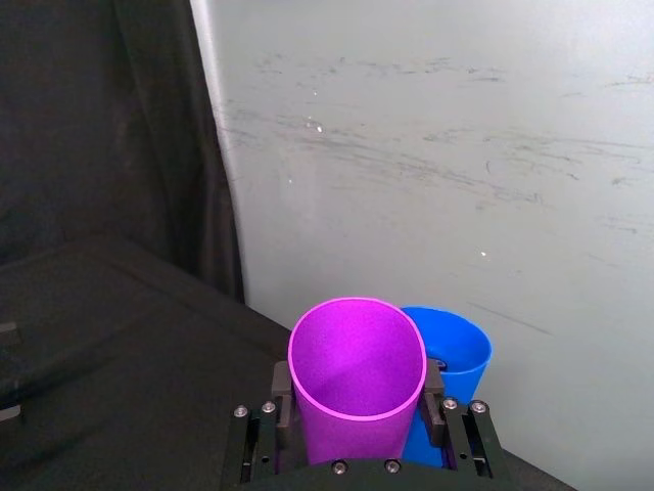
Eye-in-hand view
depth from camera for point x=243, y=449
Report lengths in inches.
5.0 inches
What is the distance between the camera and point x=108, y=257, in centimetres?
67.7 centimetres
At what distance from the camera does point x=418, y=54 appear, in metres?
0.540 metres
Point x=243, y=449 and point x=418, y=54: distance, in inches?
21.5 inches
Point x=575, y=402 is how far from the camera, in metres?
0.570 metres
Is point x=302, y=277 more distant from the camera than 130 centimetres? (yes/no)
no
